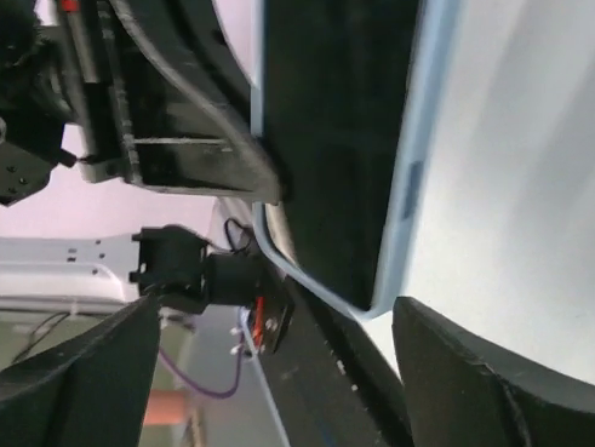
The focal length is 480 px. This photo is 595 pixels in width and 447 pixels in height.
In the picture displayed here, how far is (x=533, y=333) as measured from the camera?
22.7cm

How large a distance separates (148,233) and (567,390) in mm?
485

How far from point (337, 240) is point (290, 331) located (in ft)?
1.084

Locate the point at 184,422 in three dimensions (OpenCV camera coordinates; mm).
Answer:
(-216, 381, 877)

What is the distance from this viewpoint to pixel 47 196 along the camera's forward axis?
751 mm

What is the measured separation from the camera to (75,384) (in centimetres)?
8.4

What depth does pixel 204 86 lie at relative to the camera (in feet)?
0.650

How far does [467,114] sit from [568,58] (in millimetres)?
66

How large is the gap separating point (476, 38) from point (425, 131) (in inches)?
7.66

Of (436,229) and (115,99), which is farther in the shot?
(436,229)

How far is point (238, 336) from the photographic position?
0.637 m

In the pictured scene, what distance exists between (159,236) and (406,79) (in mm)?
426

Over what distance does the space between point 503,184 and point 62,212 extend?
71.3cm

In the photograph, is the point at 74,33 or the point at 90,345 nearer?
the point at 90,345

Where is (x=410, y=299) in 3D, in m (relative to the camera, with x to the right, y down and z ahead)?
(0.032, 0.022, 0.136)

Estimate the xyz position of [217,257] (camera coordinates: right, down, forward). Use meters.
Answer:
(-0.093, 0.040, 0.548)

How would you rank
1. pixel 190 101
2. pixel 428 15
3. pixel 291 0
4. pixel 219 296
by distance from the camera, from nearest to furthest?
pixel 428 15 → pixel 291 0 → pixel 190 101 → pixel 219 296

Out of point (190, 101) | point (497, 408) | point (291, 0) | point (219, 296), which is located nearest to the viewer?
point (497, 408)

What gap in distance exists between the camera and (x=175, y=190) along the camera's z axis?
0.723ft

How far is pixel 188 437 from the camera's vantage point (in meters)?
0.830

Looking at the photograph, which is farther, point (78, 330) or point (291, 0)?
point (78, 330)

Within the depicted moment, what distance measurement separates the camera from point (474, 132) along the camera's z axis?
0.932 feet

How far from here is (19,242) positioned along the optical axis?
1.526 feet
